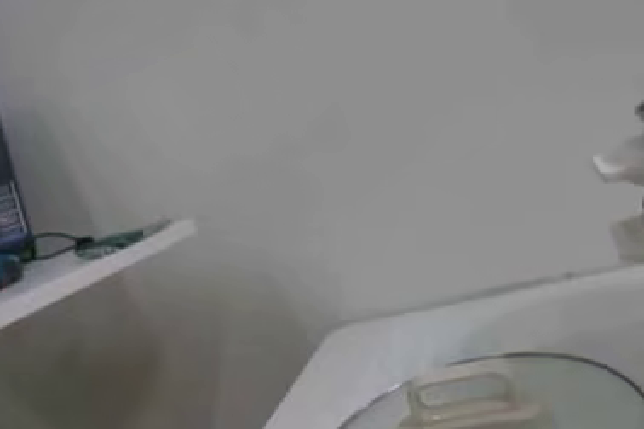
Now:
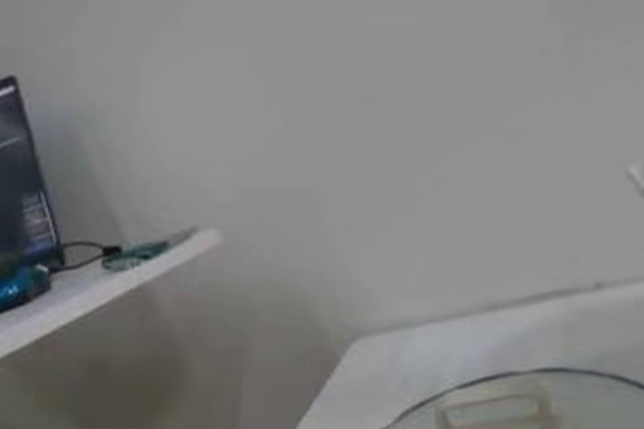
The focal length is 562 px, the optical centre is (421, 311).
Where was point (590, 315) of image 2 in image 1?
[559, 303]
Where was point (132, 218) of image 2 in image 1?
[104, 210]
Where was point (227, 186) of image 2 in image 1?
[201, 177]
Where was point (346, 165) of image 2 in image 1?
[321, 157]
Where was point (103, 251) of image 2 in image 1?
[75, 241]
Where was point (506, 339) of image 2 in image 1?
[479, 326]
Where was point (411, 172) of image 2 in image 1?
[385, 164]
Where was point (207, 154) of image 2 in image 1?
[181, 144]
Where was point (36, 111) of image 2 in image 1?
[6, 101]
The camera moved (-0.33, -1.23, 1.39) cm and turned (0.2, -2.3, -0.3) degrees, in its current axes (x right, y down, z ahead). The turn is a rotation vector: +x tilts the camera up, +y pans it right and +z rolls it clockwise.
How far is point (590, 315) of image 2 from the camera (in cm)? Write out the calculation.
Same point in image 1: (559, 303)
Lens distortion: small
Corrected for the turn = (559, 303) rotated by (-0.2, 2.3, 0.3) degrees = (583, 306)
Parallax in y = 306 - 315 = -9 px, too small to triangulate
Depth ≈ 65.7 cm
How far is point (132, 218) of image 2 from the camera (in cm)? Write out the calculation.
Same point in image 1: (104, 210)
Lens distortion: small
Corrected for the turn = (104, 210) rotated by (-0.2, 2.3, 0.3) degrees = (134, 213)
Parallax in y = 213 - 218 = -5 px, too small to triangulate
Depth ≈ 82.9 cm
